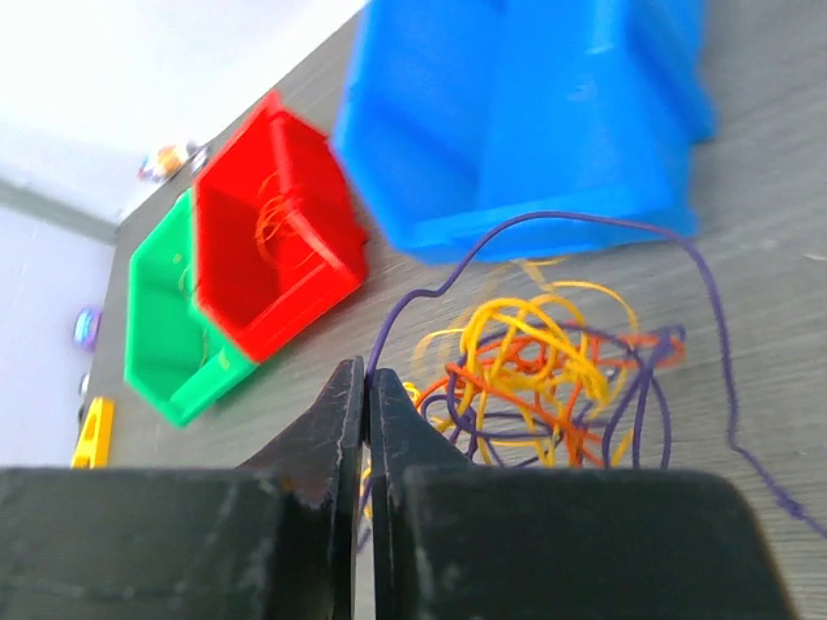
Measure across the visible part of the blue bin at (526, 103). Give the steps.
Real size ≈ 18.2 cm
Edge pixels: (335, 131), (712, 131)
Size in the image = 712 - 335 = 377 px
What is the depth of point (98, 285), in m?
0.909
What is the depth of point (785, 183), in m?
0.241
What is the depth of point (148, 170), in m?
0.765
